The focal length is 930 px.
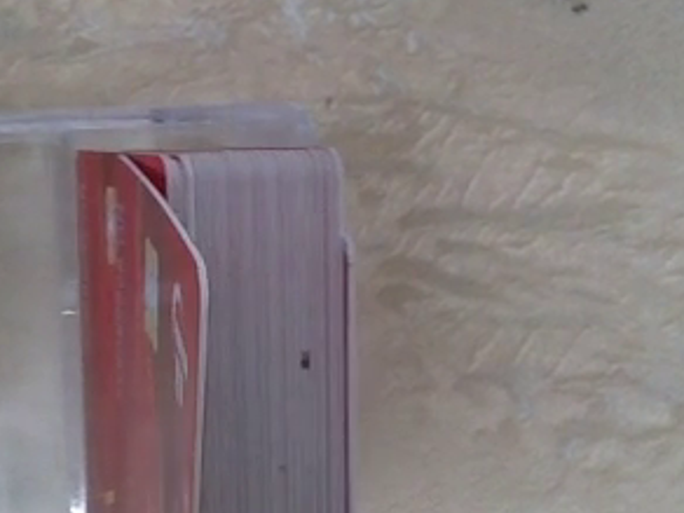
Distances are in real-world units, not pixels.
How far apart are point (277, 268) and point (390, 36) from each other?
0.284 feet

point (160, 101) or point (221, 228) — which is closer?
point (221, 228)

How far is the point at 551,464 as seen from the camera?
185mm

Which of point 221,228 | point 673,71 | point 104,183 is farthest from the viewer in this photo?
point 673,71

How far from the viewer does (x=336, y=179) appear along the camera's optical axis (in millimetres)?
101

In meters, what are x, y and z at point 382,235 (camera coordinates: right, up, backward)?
(0.007, 0.004, -0.180)

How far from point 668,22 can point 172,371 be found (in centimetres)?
11.8

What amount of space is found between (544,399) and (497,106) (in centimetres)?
5.6

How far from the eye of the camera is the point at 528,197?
0.586 feet

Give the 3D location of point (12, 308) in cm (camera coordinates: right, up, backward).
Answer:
(-6.7, -1.1, -18.2)

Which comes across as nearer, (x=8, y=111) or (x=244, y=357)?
(x=244, y=357)

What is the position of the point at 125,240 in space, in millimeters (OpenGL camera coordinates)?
(-29, 2, -120)

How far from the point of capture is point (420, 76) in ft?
0.576

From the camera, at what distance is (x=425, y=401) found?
18.4 centimetres

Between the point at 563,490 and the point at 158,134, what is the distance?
0.103 metres

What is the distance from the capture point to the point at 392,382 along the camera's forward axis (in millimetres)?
183

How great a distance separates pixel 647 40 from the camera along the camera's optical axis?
17.5 cm

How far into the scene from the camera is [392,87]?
0.176 metres

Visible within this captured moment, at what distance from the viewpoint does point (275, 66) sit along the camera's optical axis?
0.576 feet

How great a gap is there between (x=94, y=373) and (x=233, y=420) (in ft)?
0.220

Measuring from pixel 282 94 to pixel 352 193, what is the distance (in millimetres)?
23

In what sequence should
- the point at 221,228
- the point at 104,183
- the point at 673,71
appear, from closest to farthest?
1. the point at 221,228
2. the point at 104,183
3. the point at 673,71

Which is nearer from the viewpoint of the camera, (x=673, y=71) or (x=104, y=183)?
(x=104, y=183)
